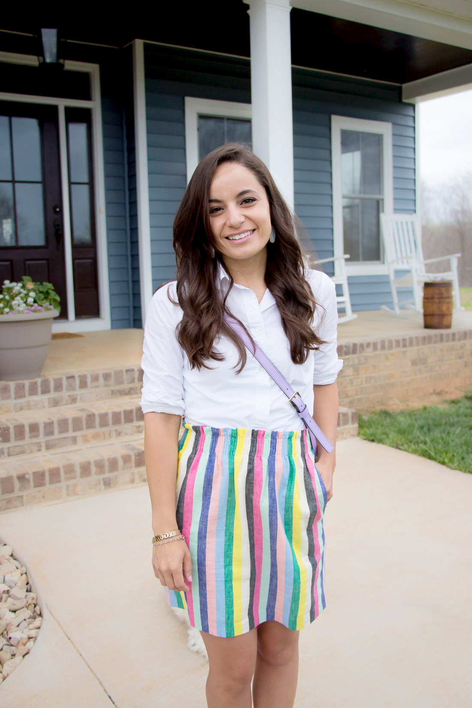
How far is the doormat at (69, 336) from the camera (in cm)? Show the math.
Edge pixels: (51, 337), (84, 335)
Real size ≈ 28.9 cm
Size in pixels = sqrt((84 - 51)^2 + (337 - 335)^2) = 33 px
Focal length ≈ 590 px
Distance from the camera = focal length * real size / size in pixels = 590 * 28.9 / 33 = 516.7 cm
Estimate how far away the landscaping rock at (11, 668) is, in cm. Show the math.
Edge pixels: (2, 676), (22, 656)
Real size ≈ 8.0 cm
Size in pixels = sqrt((22 - 2)^2 + (676 - 656)^2) = 28 px
Distance from the camera = focal length * real size / size in pixels = 590 * 8.0 / 28 = 168.6 cm
